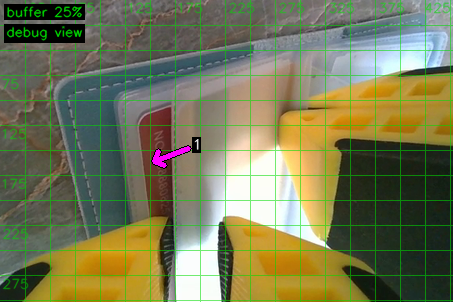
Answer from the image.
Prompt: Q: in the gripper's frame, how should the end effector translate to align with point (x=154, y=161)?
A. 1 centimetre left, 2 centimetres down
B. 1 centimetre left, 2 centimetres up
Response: B

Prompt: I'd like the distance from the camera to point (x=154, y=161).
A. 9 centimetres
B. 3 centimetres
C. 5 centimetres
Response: A

